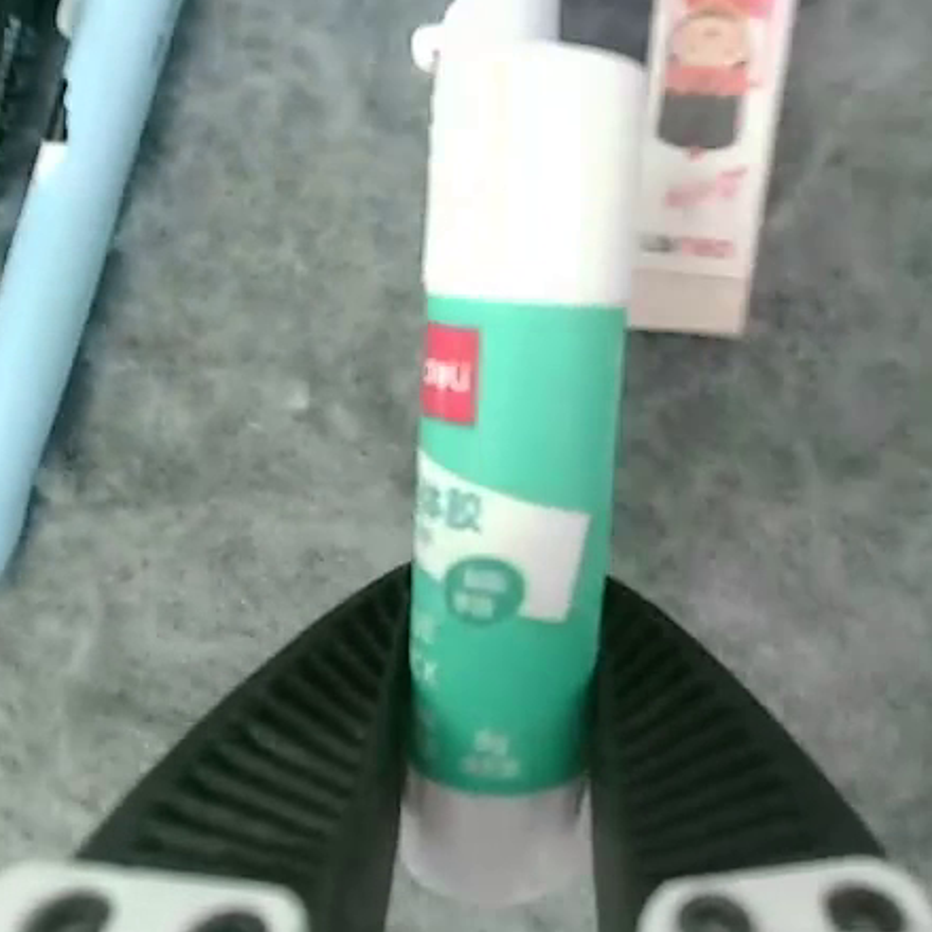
depth from camera for the glue stick near (x=517, y=416)
In cm, please. Round it. Number only.
10
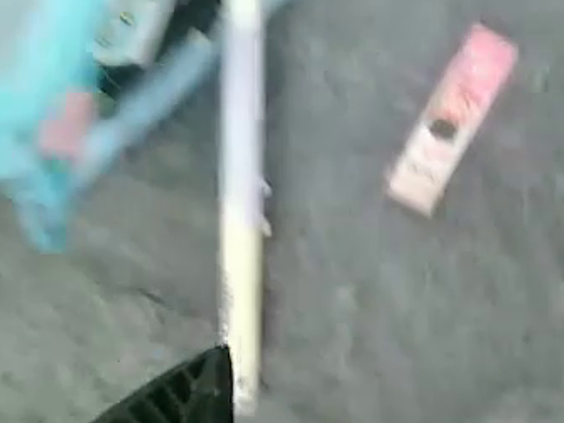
depth from camera for the small pink eraser near (x=453, y=122)
In cm, please. Round it. Number only.
24
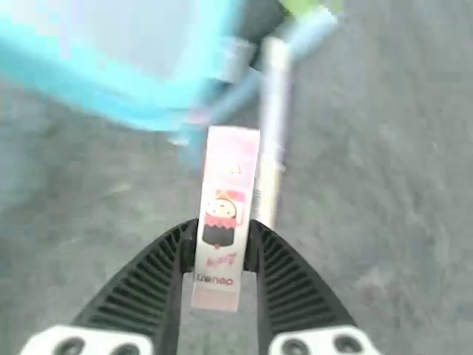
depth from camera for the pink-and-white block near (x=223, y=186)
In cm, please. Round it. Number only.
12
